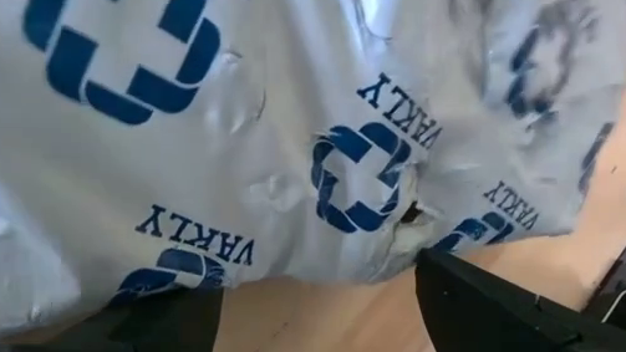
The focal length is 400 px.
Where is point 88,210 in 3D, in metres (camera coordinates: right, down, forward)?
(-0.034, 0.005, 0.058)

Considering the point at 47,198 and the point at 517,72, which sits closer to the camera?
the point at 47,198

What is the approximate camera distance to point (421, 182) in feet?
0.28

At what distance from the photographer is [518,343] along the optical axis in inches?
2.71

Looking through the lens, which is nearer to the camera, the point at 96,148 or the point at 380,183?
the point at 96,148

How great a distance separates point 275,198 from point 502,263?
5.04 inches

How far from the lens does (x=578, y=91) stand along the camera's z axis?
0.09 m

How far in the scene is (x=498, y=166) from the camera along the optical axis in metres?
0.09

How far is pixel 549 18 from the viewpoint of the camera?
8.4 centimetres

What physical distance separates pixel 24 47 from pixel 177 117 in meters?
0.02

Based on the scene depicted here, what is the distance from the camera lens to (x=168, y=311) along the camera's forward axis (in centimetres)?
6.6

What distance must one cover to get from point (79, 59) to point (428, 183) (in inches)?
2.68

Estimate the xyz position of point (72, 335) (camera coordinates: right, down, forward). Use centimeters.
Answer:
(-3.6, 2.4, 5.6)

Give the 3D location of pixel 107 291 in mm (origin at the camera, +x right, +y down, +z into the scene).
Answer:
(-34, 19, 63)

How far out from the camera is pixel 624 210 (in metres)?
0.20

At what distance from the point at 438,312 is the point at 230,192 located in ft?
0.19

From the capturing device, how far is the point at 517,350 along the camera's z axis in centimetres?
6.9

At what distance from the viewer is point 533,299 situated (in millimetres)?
76

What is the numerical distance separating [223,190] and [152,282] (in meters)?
0.02

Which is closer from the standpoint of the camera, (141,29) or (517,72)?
(141,29)
